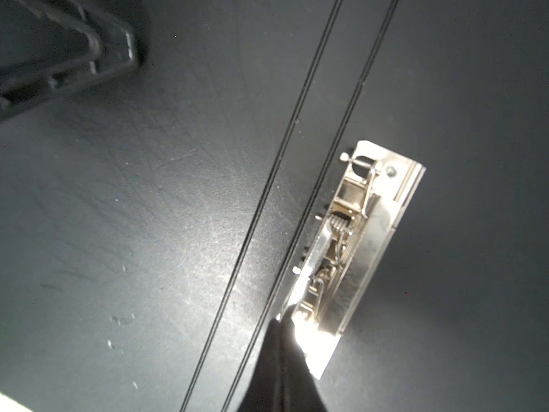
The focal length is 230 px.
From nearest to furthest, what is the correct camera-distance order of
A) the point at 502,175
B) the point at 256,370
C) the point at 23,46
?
the point at 256,370, the point at 502,175, the point at 23,46

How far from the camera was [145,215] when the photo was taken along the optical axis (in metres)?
0.120

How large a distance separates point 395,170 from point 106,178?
0.137m

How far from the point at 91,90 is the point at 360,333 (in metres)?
0.170

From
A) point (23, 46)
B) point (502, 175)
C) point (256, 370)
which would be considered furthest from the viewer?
point (23, 46)

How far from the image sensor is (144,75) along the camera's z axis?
11.0 cm

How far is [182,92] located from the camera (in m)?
0.108

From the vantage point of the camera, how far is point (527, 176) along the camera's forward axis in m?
0.088

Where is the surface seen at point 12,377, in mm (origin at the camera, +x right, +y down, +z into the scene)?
(-161, 99, 151)

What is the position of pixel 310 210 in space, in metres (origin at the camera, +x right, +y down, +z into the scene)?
(0.016, 0.002, 0.105)

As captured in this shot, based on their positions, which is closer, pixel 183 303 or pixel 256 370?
pixel 256 370

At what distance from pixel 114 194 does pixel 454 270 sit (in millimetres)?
163

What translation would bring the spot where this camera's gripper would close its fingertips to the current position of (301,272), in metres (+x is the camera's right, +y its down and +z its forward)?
(0.010, -0.021, 0.009)

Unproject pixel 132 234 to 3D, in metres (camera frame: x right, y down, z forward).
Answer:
(-0.072, 0.014, 0.122)

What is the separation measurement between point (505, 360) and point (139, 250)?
17.7cm

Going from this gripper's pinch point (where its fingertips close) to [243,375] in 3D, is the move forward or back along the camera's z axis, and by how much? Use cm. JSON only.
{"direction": "forward", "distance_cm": 2.7}

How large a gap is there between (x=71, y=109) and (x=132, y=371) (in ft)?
0.441

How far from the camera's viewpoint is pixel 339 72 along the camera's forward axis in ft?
0.311

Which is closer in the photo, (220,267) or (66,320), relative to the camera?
(220,267)

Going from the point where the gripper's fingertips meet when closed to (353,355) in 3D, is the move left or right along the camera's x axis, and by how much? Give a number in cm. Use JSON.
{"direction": "right", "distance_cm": 3.5}

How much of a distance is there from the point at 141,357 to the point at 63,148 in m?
0.112

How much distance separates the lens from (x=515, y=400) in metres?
0.100

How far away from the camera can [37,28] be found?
4.56 inches

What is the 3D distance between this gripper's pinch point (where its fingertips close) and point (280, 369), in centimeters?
2.8

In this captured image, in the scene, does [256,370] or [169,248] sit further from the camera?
[169,248]

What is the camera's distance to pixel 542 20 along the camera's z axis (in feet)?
0.264

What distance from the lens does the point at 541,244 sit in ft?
0.297
